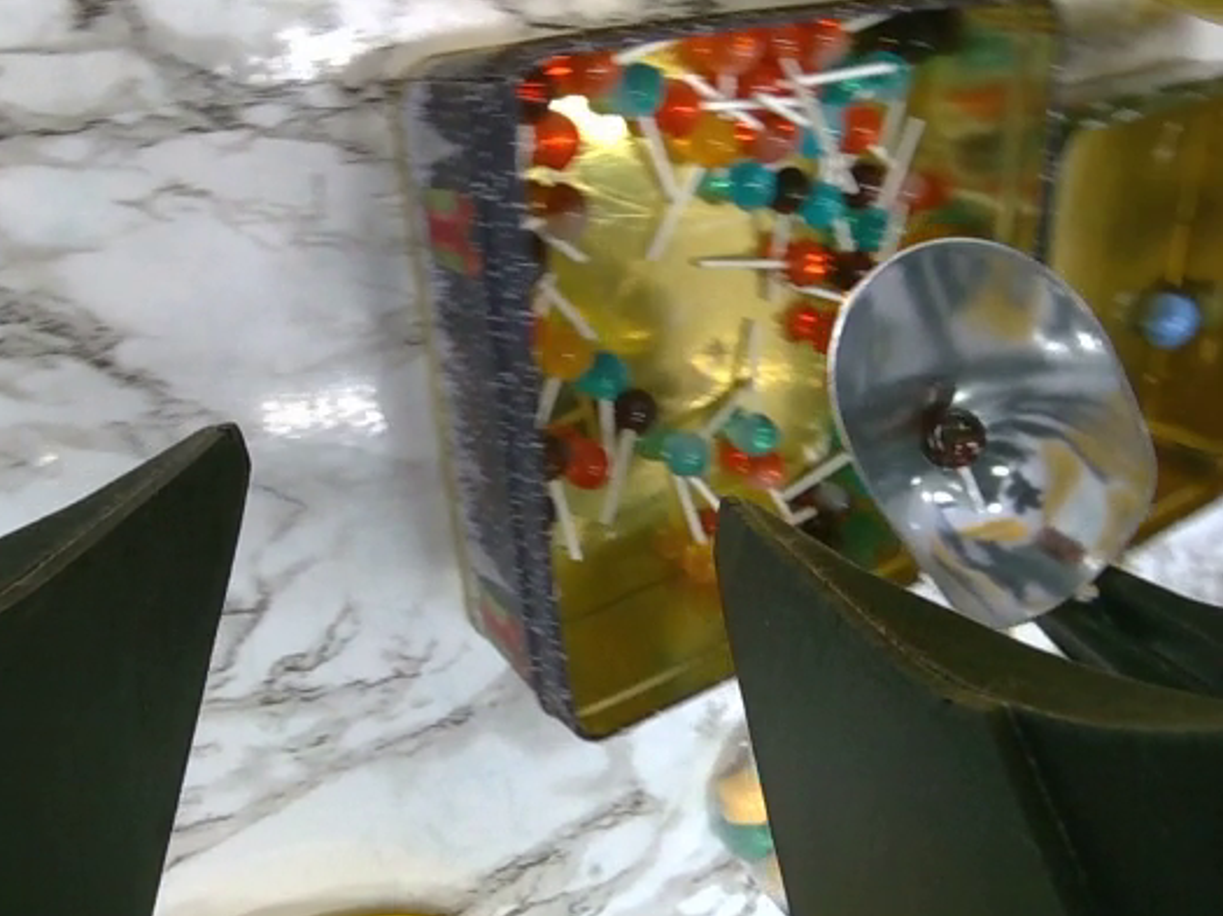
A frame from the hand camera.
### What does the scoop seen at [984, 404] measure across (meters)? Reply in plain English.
Looks like 0.065 metres.

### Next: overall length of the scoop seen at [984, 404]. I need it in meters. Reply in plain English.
Somewhere around 0.095 metres.

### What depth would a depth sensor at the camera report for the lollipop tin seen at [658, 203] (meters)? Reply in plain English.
0.253 metres.

